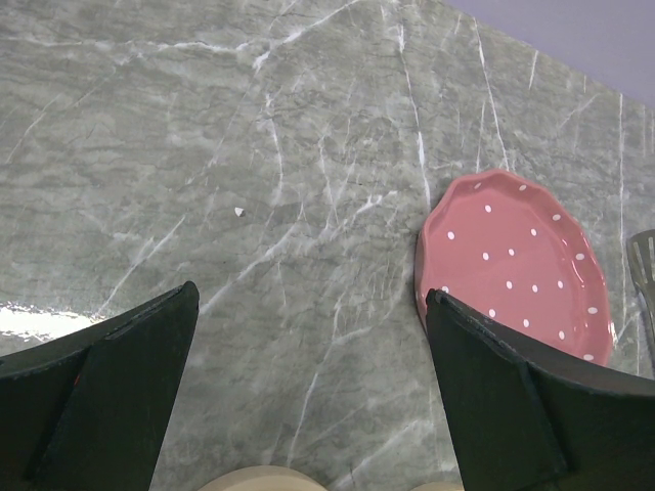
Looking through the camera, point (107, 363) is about 3.6 inches away.
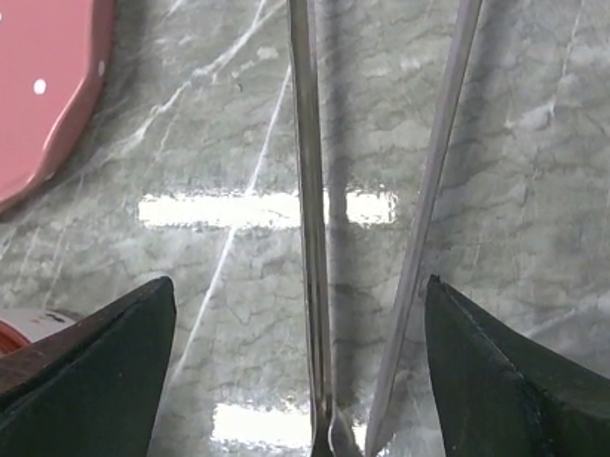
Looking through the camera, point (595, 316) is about 7.4 inches away.
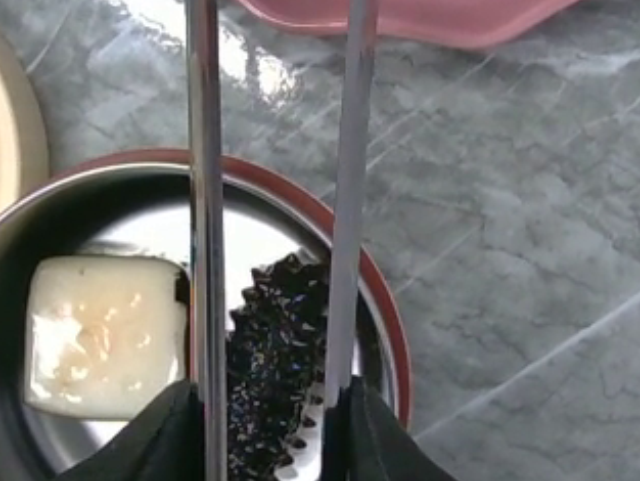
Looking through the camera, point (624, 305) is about 9.1 inches away.
